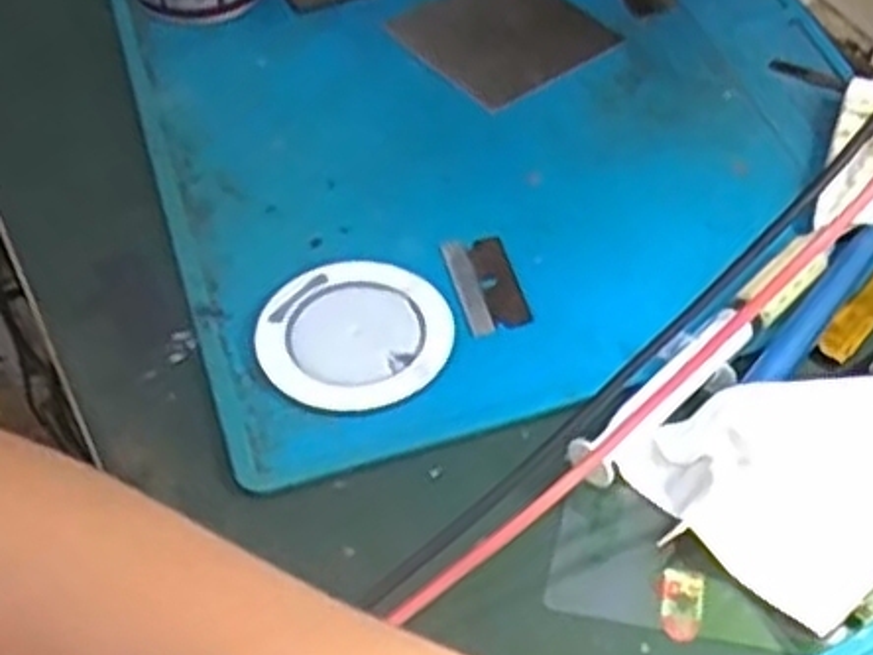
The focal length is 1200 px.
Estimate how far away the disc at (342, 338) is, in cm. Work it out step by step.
Edge pixels: (252, 338), (455, 338)
Physical size ≈ 6.0 cm
Size in pixels = 455 - 252 = 203 px
Distance from the camera = focal length · physical size / size in pixels = 1200 · 6.0 / 203 = 35.5 cm
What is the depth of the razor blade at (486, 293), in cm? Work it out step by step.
Edge pixels: (453, 241), (488, 335)
Physical size ≈ 3.1 cm
Size in pixels = √((488 - 453)² + (335 - 241)²) = 100 px
Distance from the camera = focal length · physical size / size in pixels = 1200 · 3.1 / 100 = 37.2 cm
